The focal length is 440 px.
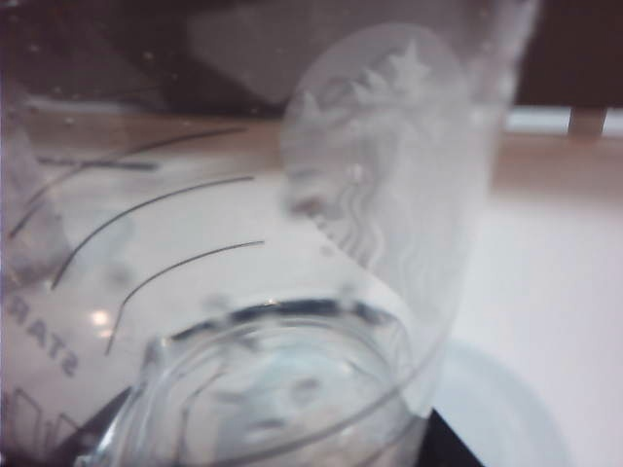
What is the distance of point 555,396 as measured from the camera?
0.170 m

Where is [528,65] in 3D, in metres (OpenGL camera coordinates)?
(0.159, 0.125, -0.335)

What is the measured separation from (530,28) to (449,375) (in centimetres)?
26.5

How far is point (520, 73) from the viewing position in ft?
1.117

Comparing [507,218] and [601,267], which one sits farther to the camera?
[507,218]

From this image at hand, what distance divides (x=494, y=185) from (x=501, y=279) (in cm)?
10.0

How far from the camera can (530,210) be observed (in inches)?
10.71

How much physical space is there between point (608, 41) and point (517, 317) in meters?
0.225

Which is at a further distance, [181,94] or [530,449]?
[181,94]

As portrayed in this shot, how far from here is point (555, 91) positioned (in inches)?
13.32

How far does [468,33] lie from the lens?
0.339 metres

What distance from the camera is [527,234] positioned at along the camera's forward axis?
0.253m

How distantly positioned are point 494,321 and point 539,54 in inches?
8.92

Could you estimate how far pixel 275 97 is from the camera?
37.6 cm

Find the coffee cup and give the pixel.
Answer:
[293,273]

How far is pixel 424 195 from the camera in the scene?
0.303 meters

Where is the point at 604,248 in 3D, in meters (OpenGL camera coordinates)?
(0.152, -0.009, -0.235)

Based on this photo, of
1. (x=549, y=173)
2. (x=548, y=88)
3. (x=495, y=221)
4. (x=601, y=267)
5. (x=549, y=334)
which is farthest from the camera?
(x=548, y=88)
